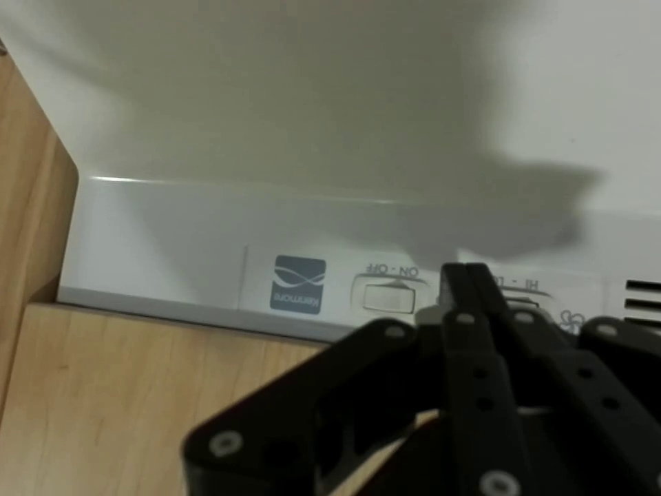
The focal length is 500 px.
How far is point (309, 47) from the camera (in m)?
0.148
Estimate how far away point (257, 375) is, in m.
0.200
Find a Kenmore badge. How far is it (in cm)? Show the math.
Position in the image: (297, 283)
Edges: (294, 313), (301, 257)
Span in the image = √((301 - 294)² + (313 - 257)²) = 56 px
True span ≈ 2.4 cm
Distance from the camera = focal length × true span / span in the image = 500 × 2.4 / 56 = 21.4 cm
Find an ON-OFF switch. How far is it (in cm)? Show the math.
Position in the image: (389, 297)
Edges: (363, 294), (414, 299)
Span in the image = √((414 - 363)² + (299 - 294)²) = 51 px
True span ≈ 2.0 cm
Distance from the camera = focal length × true span / span in the image = 500 × 2.0 / 51 = 19.6 cm
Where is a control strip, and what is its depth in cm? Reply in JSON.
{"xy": [340, 293], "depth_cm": 20.6}
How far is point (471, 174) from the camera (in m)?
0.182
